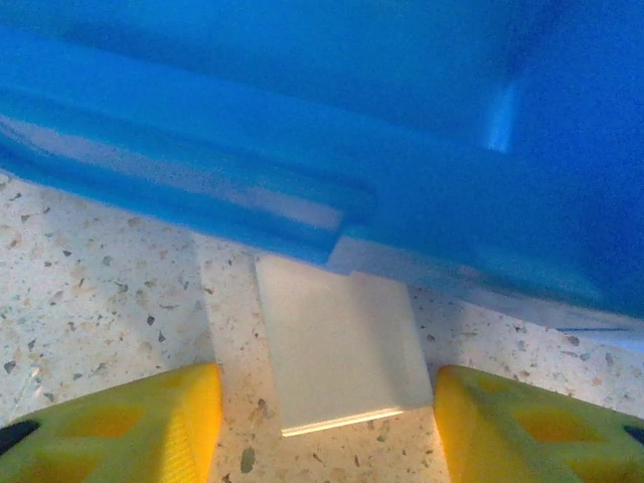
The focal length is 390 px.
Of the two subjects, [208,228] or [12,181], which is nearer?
[208,228]

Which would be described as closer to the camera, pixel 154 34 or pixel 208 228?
pixel 208 228

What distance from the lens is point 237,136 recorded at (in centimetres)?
4.9

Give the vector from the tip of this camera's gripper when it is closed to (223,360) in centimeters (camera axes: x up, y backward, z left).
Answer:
(0.5, -0.3, 2.5)

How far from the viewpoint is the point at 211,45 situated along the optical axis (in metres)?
0.112

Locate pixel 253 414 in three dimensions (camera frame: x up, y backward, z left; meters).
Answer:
(-0.042, -0.094, 0.017)

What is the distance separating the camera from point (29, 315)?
0.328 ft

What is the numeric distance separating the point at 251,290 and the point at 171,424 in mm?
40

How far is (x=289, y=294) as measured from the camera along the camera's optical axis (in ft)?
0.277

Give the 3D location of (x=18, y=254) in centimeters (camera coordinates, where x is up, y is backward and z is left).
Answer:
(-0.3, -10.4, 8.1)

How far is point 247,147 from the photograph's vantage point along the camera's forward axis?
0.048m

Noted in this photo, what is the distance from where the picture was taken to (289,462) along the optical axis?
0.091 m

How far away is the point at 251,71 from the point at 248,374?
0.268 feet

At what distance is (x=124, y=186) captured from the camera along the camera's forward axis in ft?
0.236

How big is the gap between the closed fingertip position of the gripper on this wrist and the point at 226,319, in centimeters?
3.0

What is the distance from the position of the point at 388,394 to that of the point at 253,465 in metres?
0.039

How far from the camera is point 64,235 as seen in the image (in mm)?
104

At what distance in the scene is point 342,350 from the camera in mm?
81

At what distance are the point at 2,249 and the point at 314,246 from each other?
0.299 feet

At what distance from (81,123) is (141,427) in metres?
0.047

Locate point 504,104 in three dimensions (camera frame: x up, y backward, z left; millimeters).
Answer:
(35, -100, -47)

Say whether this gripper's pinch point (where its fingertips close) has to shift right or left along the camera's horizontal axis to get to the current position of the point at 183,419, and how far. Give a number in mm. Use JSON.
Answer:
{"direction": "left", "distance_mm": 27}

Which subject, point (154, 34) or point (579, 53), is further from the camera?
point (154, 34)

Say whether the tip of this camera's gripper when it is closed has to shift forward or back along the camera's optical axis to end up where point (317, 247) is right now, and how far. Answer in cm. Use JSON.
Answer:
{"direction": "back", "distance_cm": 2.3}
